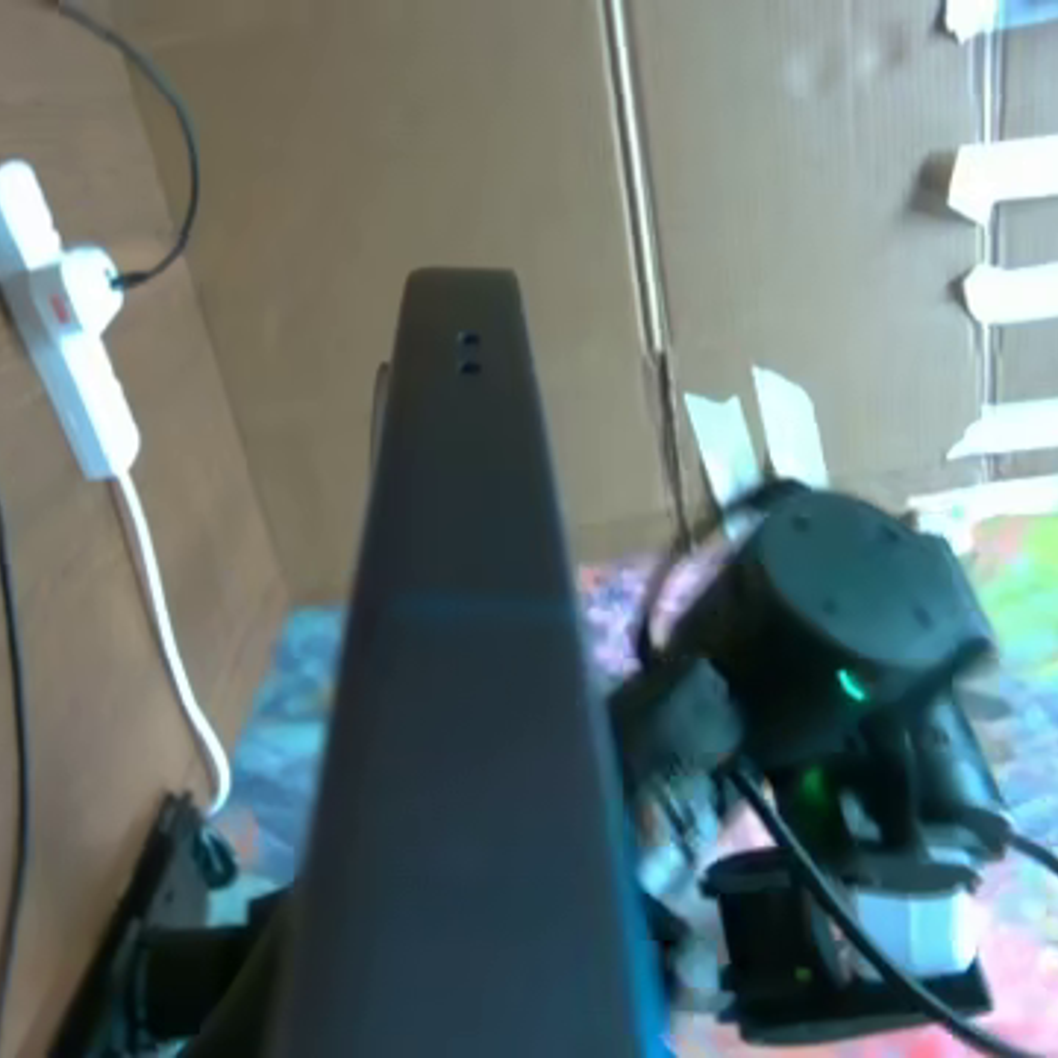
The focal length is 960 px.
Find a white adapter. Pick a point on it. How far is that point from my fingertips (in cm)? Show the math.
Where the fingertips would meet: pixel (380, 869), depth ≈ 9.5 cm
White adapter: pixel (57, 289), depth ≈ 58.4 cm
Forward = object depth - fingertip depth = 58.4 - 9.5 = 48.9 cm
Right of the fingertips ≈ -20.3 cm
Down from the fingertips ≈ -18.2 cm
Distance = √(forward² + right² + down²) = √(48.9² + (-20.3)² + (-18.2)²) = 56.0 cm
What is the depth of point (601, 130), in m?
0.874
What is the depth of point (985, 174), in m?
0.860
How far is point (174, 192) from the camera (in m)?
0.924
